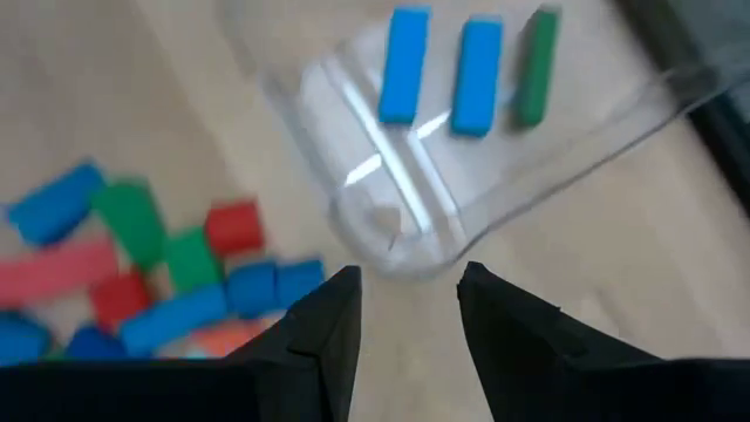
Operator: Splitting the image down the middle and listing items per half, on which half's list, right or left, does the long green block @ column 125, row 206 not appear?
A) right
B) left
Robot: A
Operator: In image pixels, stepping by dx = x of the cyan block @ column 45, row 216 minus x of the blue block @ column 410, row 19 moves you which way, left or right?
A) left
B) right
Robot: A
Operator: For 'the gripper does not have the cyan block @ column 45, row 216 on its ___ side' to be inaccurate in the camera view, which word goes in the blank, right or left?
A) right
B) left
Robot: B
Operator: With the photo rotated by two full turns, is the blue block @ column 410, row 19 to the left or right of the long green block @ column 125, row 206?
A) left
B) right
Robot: B
